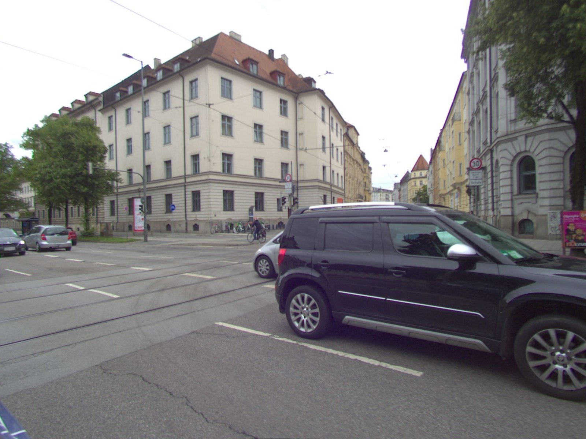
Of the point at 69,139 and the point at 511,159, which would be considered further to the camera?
the point at 69,139

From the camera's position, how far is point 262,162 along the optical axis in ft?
149

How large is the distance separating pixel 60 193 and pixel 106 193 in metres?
4.81

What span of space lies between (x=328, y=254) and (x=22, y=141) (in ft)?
149

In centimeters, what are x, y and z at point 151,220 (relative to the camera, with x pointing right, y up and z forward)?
(-1829, -8, 4638)

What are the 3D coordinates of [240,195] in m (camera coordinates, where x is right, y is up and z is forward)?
(-6.17, 2.66, 42.15)

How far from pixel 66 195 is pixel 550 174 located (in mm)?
39312

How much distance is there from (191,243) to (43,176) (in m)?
16.7

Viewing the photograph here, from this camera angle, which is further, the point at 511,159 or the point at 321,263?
the point at 511,159

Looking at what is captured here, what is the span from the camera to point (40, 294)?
27.1 ft

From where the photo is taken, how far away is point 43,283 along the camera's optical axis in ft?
32.9

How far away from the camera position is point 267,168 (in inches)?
1808

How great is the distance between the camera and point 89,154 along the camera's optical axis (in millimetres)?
36620

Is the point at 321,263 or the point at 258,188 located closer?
the point at 321,263

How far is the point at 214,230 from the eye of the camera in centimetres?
3887

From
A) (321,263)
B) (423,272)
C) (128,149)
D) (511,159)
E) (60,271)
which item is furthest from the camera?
(128,149)

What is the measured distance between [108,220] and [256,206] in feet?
82.5

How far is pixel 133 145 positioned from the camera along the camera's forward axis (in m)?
49.0

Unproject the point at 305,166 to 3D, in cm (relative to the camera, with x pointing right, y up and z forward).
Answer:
(163, 701, 4985)

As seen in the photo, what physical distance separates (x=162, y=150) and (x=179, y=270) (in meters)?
35.6

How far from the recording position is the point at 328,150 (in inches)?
2175

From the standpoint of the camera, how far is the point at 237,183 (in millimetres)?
41959

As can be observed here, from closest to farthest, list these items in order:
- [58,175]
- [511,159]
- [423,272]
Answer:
1. [423,272]
2. [511,159]
3. [58,175]
